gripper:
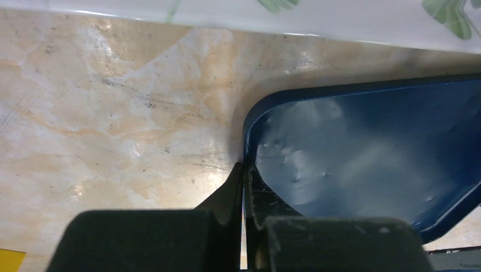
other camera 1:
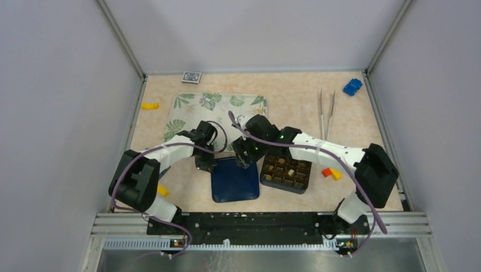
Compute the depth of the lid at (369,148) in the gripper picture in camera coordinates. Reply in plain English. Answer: It's roughly 15.0 cm from the lens.
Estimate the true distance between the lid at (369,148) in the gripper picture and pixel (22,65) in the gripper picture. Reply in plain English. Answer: My estimate is 17.7 cm.
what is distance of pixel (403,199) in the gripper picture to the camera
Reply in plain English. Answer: Roughly 19.4 cm.
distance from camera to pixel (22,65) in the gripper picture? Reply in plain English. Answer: About 9.6 cm from the camera.
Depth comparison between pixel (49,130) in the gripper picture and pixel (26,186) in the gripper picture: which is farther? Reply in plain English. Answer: Pixel (26,186) in the gripper picture, it's more distant.
